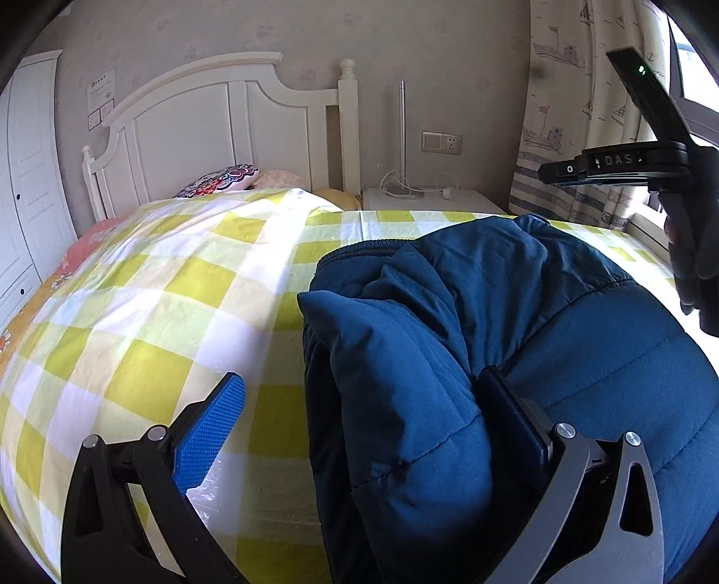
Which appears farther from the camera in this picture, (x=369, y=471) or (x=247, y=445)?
(x=247, y=445)

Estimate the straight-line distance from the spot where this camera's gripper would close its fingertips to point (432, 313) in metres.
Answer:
0.043

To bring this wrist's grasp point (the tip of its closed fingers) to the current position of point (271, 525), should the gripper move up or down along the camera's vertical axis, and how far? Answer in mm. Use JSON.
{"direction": "down", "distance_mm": 94}

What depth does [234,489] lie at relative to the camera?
0.127 metres

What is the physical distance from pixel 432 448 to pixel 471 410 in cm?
2.3

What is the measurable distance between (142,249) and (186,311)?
149 millimetres

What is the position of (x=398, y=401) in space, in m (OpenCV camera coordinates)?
(0.011, 0.031, 0.080)

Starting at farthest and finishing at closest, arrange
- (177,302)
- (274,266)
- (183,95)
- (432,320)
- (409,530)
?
(183,95), (274,266), (177,302), (432,320), (409,530)

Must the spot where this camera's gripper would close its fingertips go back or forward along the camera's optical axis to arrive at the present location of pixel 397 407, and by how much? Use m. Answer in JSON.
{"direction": "back", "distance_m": 0.051}

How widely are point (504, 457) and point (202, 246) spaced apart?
1.042 ft

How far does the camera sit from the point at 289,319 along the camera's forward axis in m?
0.252

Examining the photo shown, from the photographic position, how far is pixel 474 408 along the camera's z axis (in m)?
0.088

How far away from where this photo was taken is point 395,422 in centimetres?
7.7

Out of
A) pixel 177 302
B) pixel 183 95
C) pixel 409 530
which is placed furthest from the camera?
pixel 183 95

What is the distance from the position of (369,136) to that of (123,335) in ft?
3.594

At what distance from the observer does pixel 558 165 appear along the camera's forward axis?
0.614 feet

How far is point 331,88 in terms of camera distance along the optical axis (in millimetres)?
856

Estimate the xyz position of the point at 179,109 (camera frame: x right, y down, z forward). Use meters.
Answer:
(-0.806, -0.834, 0.812)

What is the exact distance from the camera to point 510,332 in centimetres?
13.2

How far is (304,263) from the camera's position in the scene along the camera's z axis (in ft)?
1.089

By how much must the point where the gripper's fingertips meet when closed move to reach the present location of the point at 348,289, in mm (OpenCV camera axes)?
(-8, -40, 39)

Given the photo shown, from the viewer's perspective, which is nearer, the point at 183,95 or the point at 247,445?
the point at 247,445

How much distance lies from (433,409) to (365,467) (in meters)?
0.028

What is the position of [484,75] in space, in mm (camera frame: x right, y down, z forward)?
(511, -934, 801)

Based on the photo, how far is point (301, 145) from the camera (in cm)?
98.5

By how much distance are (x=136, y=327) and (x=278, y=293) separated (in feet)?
0.494

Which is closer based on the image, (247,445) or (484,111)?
(247,445)
